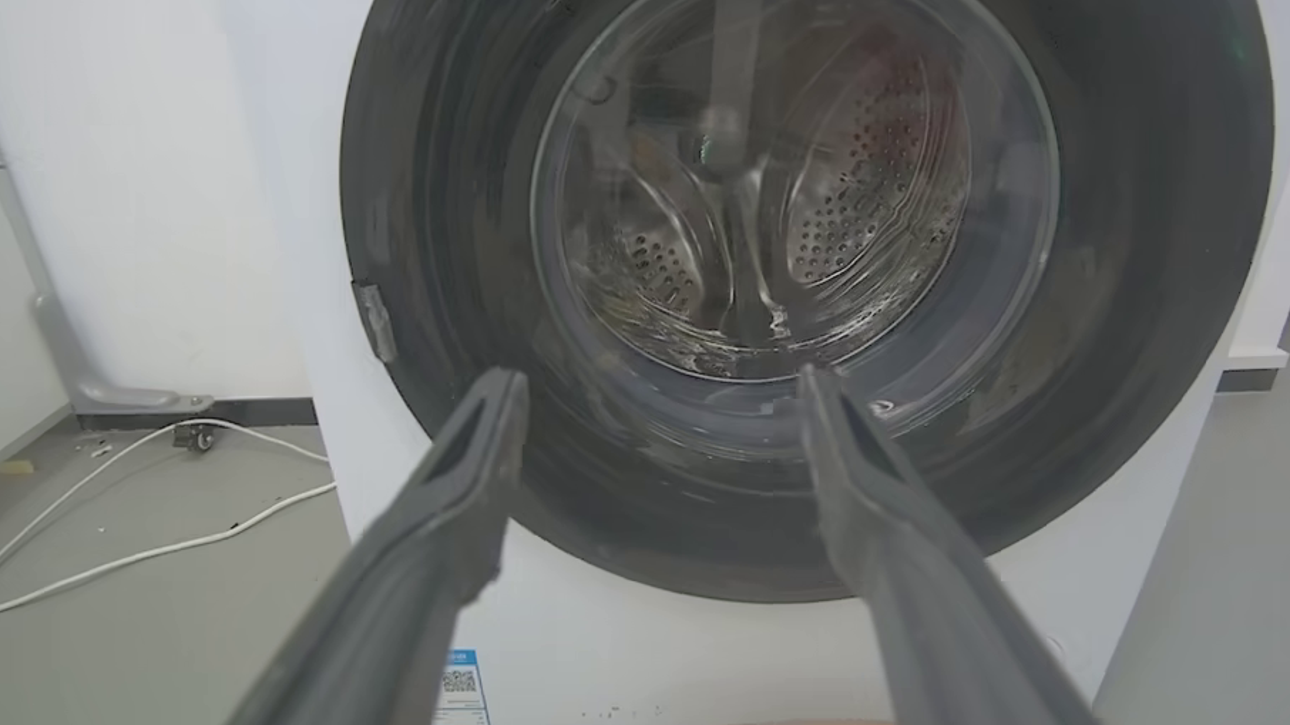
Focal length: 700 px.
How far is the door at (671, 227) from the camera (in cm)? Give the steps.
Actual span: about 49.4 cm
Opposite edges: (343, 227), (1259, 227)
Span in the image = 1259 - 343 = 916 px
Distance = focal length * actual span / span in the image = 700 * 49.4 / 916 = 37.8 cm
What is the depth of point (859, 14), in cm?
38.9
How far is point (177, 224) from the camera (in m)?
0.994
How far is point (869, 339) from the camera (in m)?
0.510
